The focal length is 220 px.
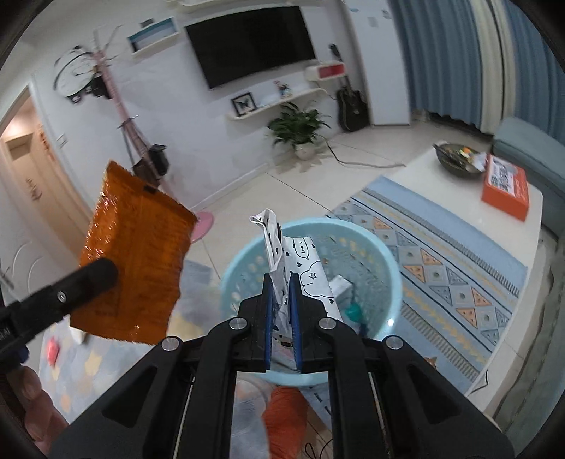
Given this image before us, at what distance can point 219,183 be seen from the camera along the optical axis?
72.22 inches

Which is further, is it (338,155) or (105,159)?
(338,155)

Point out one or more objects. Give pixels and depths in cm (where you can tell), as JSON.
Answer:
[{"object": "dark bowl", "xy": [454, 166], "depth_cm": 64.2}, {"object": "light blue basket", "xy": [392, 282], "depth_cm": 24.7}, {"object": "white coffee table", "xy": [456, 198], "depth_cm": 60.4}, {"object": "pink packet", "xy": [53, 350]}, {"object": "orange box", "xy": [507, 191]}]

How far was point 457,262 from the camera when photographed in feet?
1.49

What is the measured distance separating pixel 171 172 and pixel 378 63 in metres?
2.22

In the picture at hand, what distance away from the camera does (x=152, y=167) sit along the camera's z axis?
4.044ft

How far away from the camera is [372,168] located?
157.5 centimetres

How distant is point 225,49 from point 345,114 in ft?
4.59

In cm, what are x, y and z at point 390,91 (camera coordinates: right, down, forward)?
(113.2, -144.7, 173.6)

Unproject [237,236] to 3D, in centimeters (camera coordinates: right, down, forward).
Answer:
(-30.2, 4.7, 144.7)

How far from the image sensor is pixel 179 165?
1.57 m

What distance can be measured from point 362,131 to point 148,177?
2.12 meters

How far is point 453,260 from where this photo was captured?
464 mm

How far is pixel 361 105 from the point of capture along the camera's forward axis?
79.80 inches

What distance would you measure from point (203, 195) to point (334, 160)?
3.898 ft

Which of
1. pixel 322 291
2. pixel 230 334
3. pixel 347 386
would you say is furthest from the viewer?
pixel 322 291

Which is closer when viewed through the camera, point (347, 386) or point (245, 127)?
point (347, 386)

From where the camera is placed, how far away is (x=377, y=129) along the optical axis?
6.799 feet
